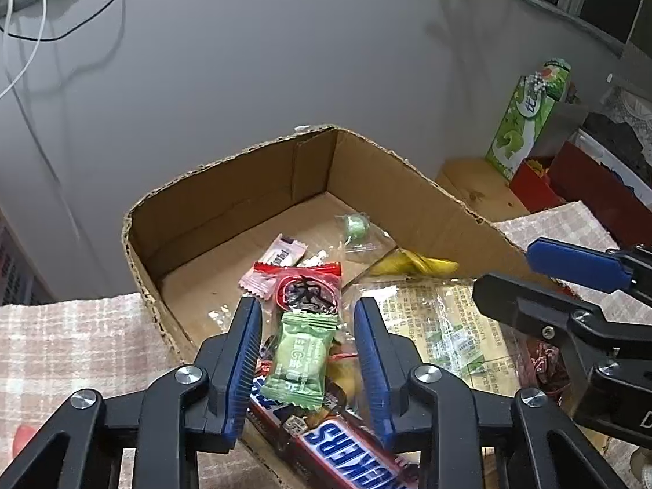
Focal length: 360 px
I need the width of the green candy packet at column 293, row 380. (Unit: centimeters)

I'd say 2.1 cm.

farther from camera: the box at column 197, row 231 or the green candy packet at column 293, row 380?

The box is the more distant one.

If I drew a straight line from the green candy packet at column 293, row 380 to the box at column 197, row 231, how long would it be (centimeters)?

Straight line: 12.0 cm.

